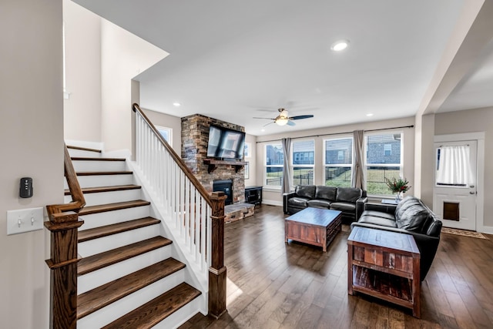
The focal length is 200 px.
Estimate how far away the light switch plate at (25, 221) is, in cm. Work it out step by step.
Endpoints: (6, 223), (43, 218)
Physical size ≈ 21.2 cm
Apparent size = √((43 - 6)² + (223 - 218)²) = 37 px
Depth = focal length · physical size / apparent size = 200 · 21.2 / 37 = 114.6 cm
